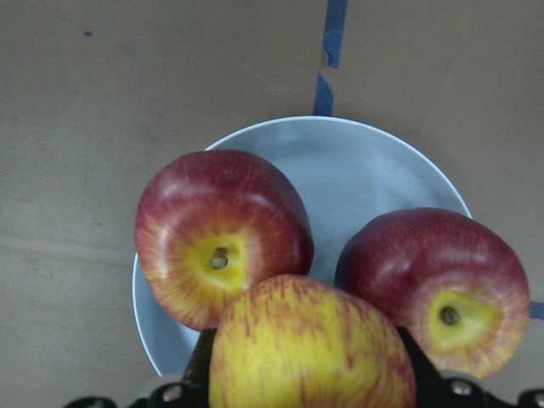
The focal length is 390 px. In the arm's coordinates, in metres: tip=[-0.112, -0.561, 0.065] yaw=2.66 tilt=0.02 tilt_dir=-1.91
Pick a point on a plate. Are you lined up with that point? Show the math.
Plate: at (354, 173)
Going straight down, the gripper lands at: (296, 296)
Error right in the image ≈ 0.031 m
Error up in the image ≈ 0.069 m
Image right, in the arm's axes = (cos(yaw), sin(yaw)) = (cos(2.66), sin(2.66)) = (-0.886, 0.463)
Image up, in the arm's axes = (-sin(yaw), cos(yaw)) = (-0.463, -0.886)
Move = error right · image right + error up · image up = 0.031 · (-0.886, 0.463) + 0.069 · (-0.463, -0.886) = (-0.059, -0.047) m
New position = tip + move = (-0.112, -0.561) + (-0.059, -0.047) = (-0.171, -0.608) m
Distance to move = √((-0.059)² + (-0.047)²) = 0.075 m
Lined up (within 0.02 m)? 0.075 ≥ 0.02, so no
